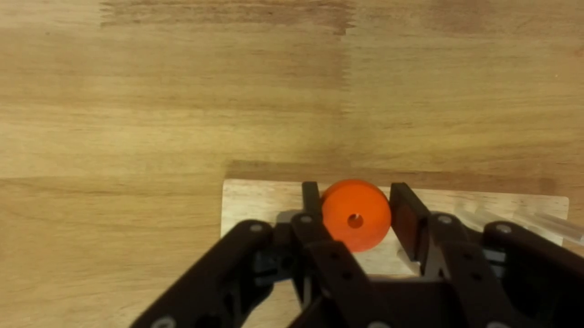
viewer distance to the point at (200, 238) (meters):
0.195
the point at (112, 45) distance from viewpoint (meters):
0.175
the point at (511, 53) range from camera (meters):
0.203
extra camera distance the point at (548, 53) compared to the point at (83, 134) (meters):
0.027
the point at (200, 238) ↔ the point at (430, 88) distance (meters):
0.163
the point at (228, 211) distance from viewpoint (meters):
0.188
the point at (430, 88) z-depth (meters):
0.200
